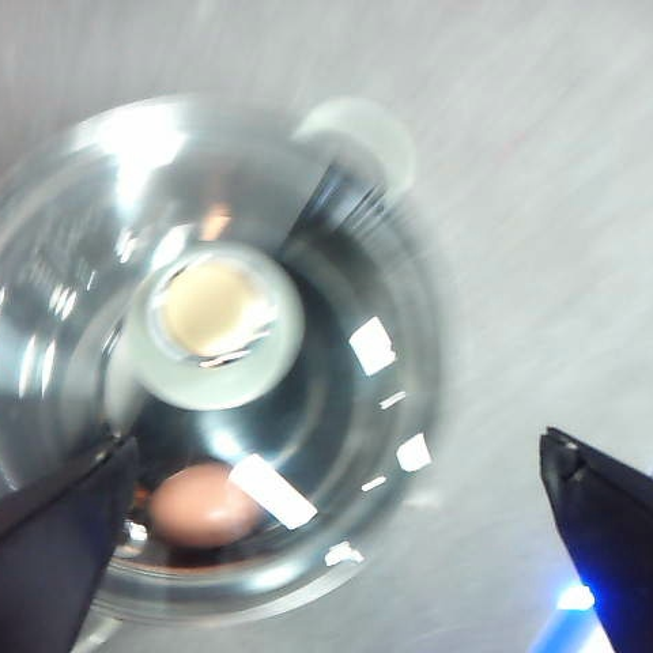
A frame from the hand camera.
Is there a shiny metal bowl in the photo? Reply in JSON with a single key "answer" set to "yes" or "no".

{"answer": "yes"}

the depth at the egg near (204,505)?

About 32.2 centimeters

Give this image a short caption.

Gripper over a shiny metal bowl

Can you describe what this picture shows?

Two dark gripper fingers frame a slightly blurry view of a shiny metal bowl on a pale grey surface, with a smooth, brownish egg-shaped object and a pale round item inside it.

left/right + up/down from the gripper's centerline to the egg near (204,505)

7.0 centimeters left, then 12.8 centimeters down

